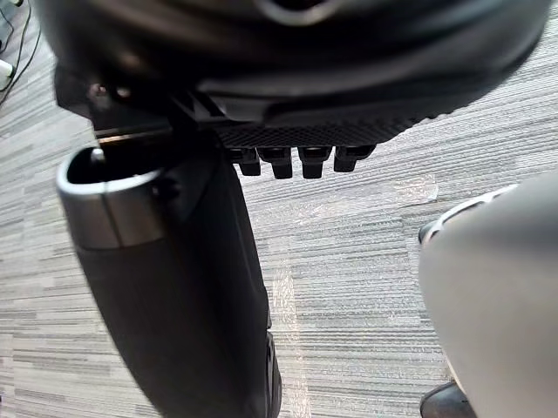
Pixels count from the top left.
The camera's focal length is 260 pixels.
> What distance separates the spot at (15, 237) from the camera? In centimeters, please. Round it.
110 cm
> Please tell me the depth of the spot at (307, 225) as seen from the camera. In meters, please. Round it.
0.68 m
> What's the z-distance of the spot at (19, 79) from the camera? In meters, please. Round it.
1.26 m
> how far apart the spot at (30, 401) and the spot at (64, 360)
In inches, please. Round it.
11 in
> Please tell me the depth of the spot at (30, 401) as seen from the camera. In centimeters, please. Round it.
96 cm
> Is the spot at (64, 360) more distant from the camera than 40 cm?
yep
